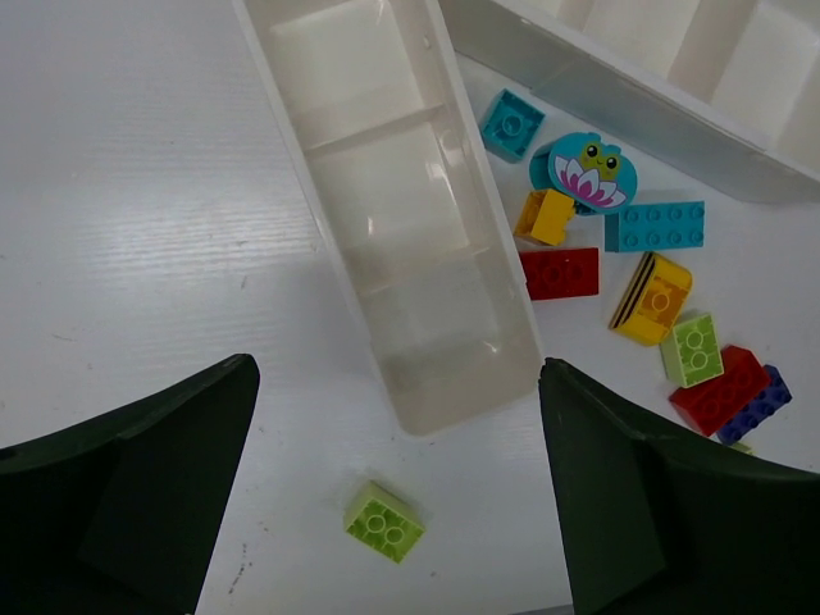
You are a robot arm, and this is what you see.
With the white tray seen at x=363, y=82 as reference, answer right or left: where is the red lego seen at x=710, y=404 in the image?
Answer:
Right.
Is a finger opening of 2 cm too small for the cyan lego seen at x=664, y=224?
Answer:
Yes.
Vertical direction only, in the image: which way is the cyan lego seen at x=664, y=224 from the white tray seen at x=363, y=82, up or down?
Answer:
Down.
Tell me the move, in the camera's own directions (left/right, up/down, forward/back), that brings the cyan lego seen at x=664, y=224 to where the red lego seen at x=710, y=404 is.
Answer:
Right: 4.6 cm, down: 12.6 cm, forward: 2.3 cm.
